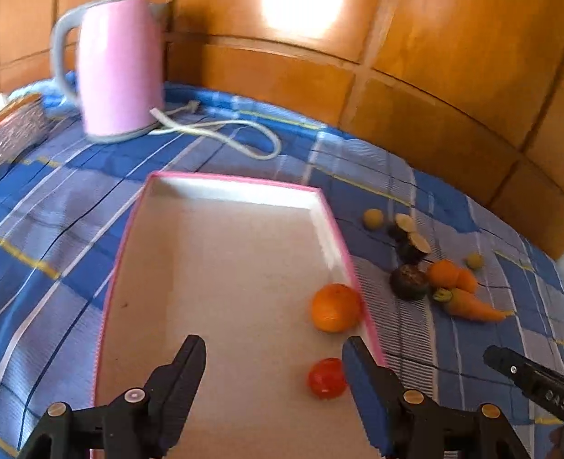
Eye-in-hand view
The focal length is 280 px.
From where the picture was taken, the point at column 122, row 51 is about 29.4 centimeters away.
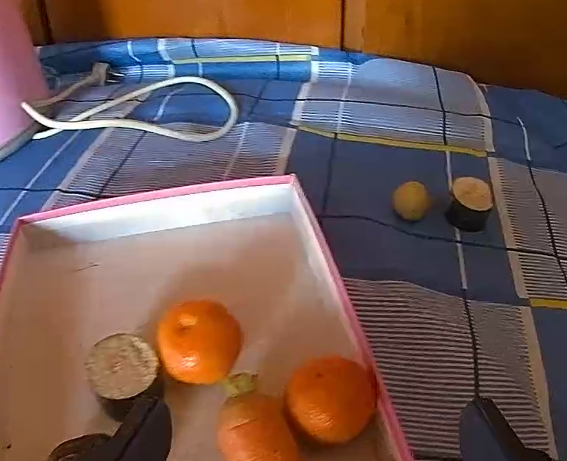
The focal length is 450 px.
From where the picture was taken, the point at column 249, row 60 is about 48.8 centimeters away.
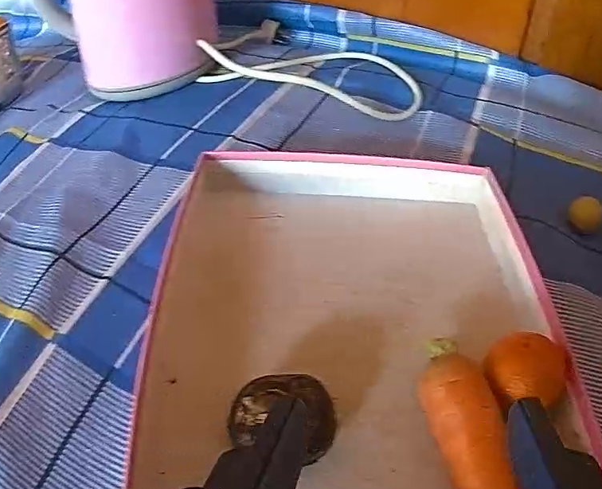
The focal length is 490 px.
From where the picture was taken, the point at column 140, row 148 is about 37.2 centimeters away.
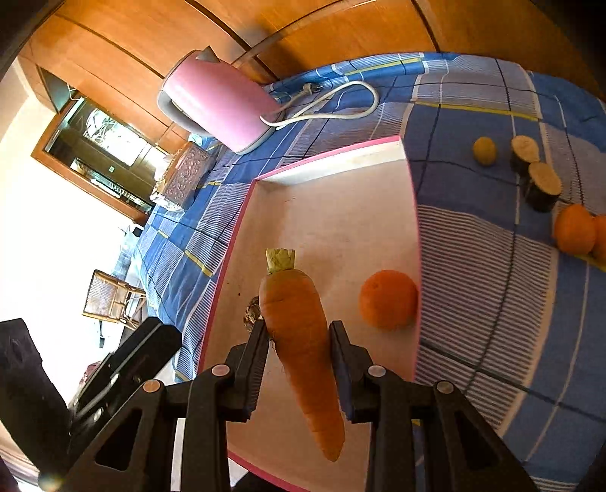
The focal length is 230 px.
From where the picture was taken, the point at column 403, row 200 is about 18.1 centimeters away.
